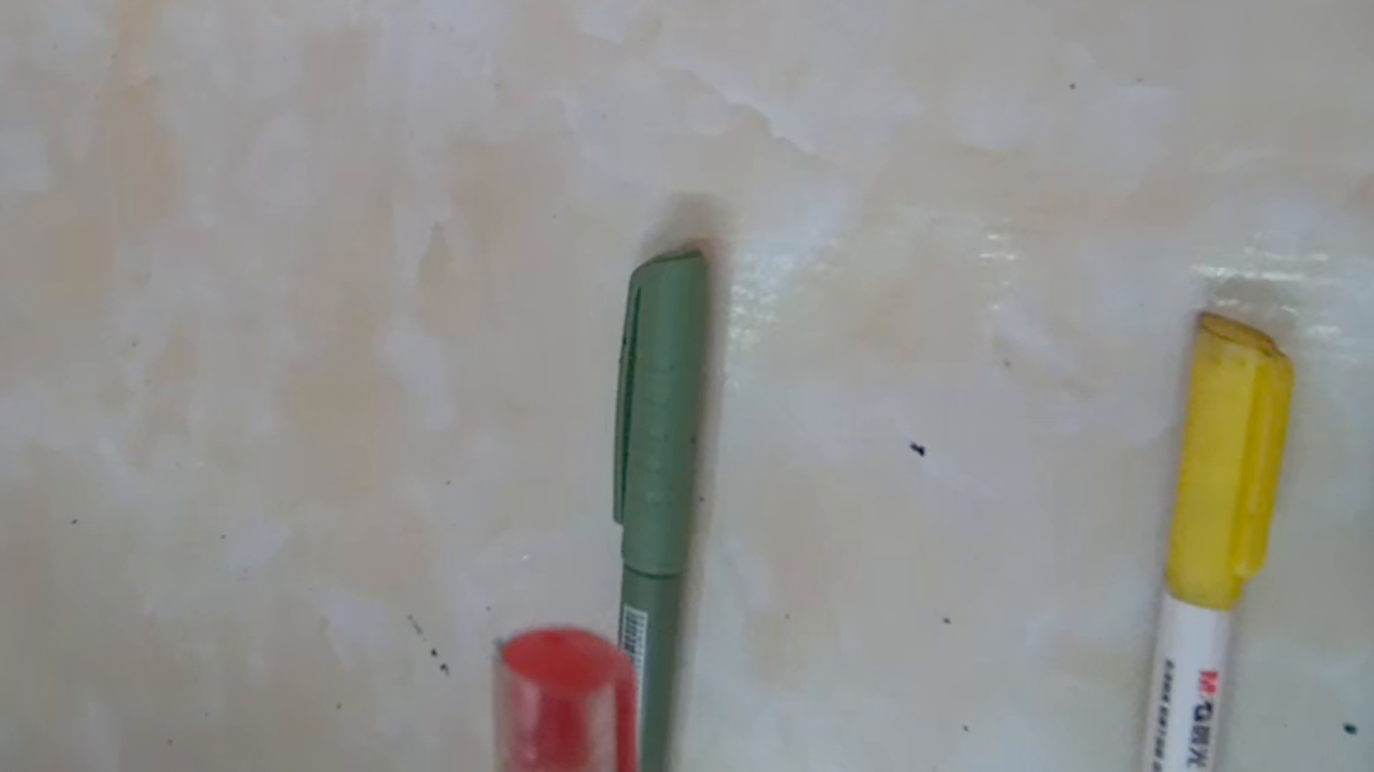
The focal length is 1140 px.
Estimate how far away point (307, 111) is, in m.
0.26
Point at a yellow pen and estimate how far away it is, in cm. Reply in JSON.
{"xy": [1235, 413], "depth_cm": 17.7}
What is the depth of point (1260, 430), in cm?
17.6
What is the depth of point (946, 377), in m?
0.20
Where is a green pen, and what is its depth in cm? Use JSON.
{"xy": [665, 292], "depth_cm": 21.4}
